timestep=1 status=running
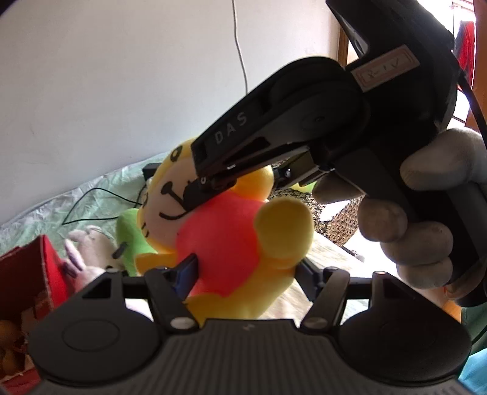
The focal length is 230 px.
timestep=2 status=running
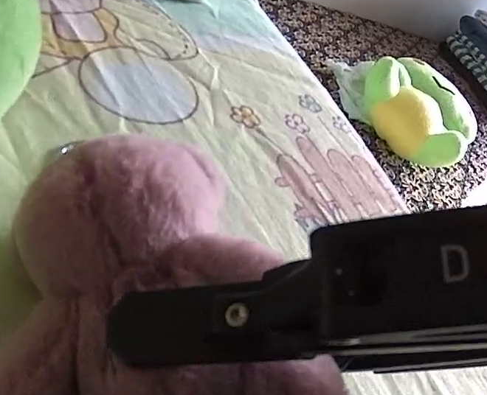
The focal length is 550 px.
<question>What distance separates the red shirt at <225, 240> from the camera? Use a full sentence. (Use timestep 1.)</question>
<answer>The red shirt at <225, 240> has a depth from the camera of 13 cm.</answer>
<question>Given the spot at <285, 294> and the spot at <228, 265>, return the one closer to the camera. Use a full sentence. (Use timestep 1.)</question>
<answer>Of the spot at <285, 294> and the spot at <228, 265>, the lower depth value goes to the spot at <228, 265>.</answer>
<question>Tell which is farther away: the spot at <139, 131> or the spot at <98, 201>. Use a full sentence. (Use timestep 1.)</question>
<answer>Comparing how far the spot at <139, 131> and the spot at <98, 201> are from the camera, the farther is the spot at <139, 131>.</answer>
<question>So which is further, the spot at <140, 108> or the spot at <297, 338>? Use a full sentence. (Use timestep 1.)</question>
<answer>Depth comparison of the spot at <140, 108> and the spot at <297, 338>: the farther is the spot at <140, 108>.</answer>
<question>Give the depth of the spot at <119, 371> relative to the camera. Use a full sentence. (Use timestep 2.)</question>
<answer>The camera sees the spot at <119, 371> at a depth of 13 cm.</answer>
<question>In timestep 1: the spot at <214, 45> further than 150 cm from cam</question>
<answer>No.</answer>
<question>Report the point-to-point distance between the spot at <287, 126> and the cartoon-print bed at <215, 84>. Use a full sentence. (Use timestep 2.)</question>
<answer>The real-world distance between the spot at <287, 126> and the cartoon-print bed at <215, 84> is approximately 5 cm.</answer>
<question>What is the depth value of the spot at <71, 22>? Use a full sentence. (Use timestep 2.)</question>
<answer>The distance between the lens and the spot at <71, 22> is 30 cm.</answer>
